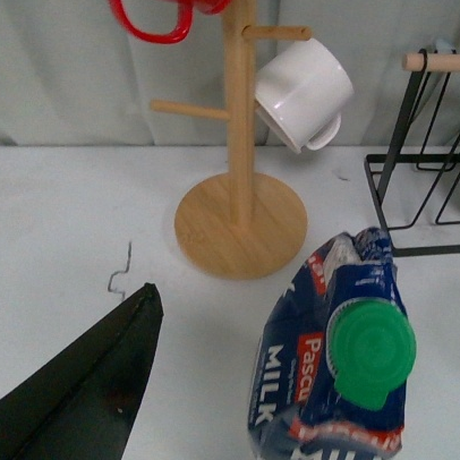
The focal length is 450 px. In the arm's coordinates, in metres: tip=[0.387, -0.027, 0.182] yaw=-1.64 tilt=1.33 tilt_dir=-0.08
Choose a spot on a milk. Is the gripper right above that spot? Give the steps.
Milk: at (324, 371)
Where the gripper would land: (294, 430)
Gap right in the image ~ 0.009 m
Gap up in the image ~ 0.013 m
Image right, in the arm's axes = (cos(yaw), sin(yaw)) = (cos(-1.64), sin(-1.64)) = (-0.069, -0.998)
Image up, in the arm's axes = (-sin(yaw), cos(yaw)) = (0.998, -0.069)
Move = gap right * image right + gap up * image up = 0.009 * (-0.069, -0.998) + 0.013 * (0.998, -0.069) = (0.012, -0.010) m
Target = tip + move = (0.387, -0.027) + (0.012, -0.010) = (0.399, -0.037) m
Distance to move = sqrt(0.012**2 + (-0.010)**2) = 0.016 m
Lined up (within 0.02 m)? 0.016 < 0.02, so yes
